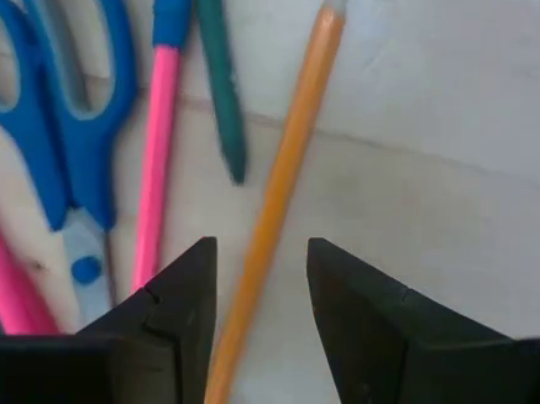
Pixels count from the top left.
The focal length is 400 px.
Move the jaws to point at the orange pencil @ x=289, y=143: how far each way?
0.9cm right / 2.5cm up
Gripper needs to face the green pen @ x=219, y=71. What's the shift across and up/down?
1.2cm left / 4.5cm up
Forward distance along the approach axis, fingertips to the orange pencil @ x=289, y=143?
2.0cm
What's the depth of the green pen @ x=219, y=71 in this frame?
12.2cm
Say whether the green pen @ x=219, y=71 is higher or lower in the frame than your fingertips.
higher
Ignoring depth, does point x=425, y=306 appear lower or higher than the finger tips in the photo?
lower
